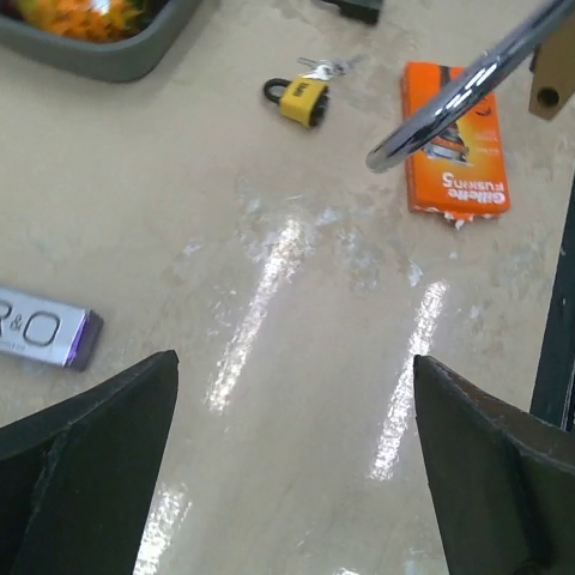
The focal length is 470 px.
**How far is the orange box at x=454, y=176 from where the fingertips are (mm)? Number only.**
380

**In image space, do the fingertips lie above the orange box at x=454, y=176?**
no

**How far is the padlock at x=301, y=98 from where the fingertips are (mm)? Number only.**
387

